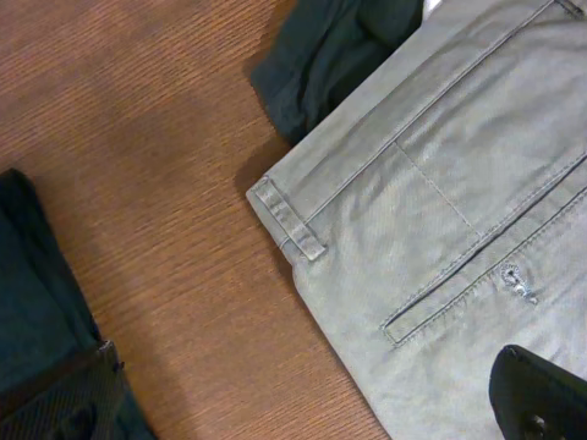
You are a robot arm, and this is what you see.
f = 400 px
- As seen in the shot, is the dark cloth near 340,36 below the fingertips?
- No.
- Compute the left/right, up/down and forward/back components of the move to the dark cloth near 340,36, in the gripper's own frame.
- Right: 1.8 cm, up: 7.2 cm, forward: 17.4 cm.
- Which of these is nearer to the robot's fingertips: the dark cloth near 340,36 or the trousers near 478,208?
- The trousers.
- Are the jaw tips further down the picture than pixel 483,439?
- No.
